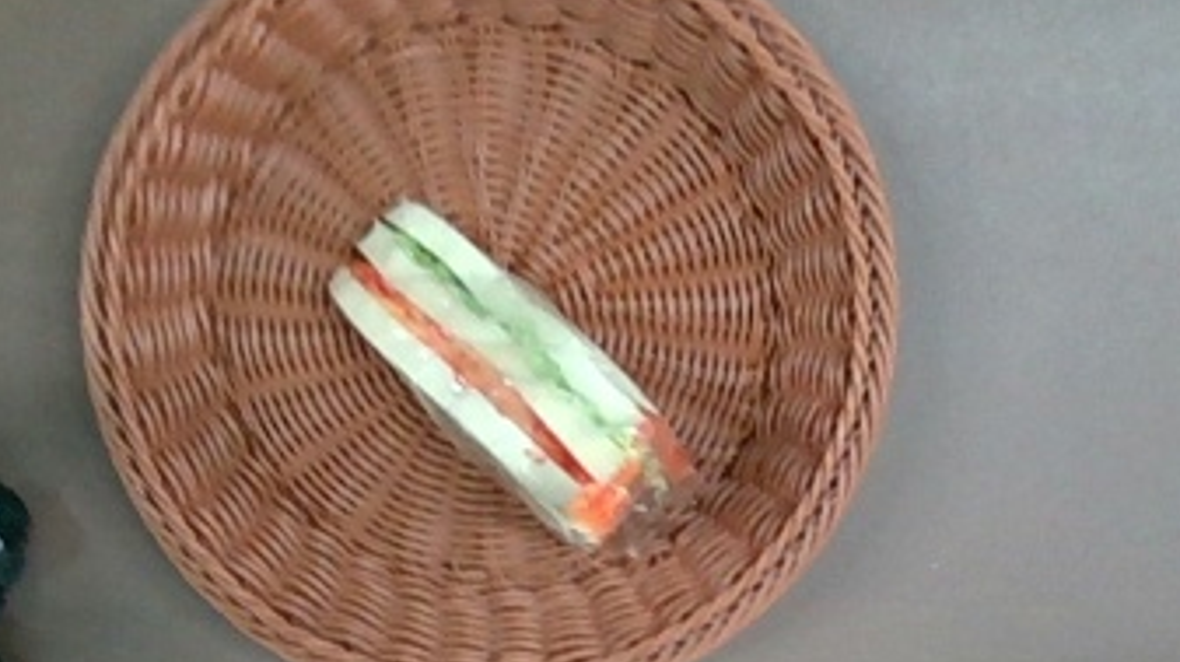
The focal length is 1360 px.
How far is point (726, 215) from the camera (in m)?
0.517
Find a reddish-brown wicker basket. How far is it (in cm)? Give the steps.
Position in the image: (544, 68)
Edge pixels: (82, 302), (894, 302)
Size in the image = 894 − 82 = 812 px
Real size ≈ 29.0 cm
Depth = focal length × real size / size in the image = 1360 × 29.0 / 812 = 48.6 cm
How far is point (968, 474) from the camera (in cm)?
55.3
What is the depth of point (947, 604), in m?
0.566
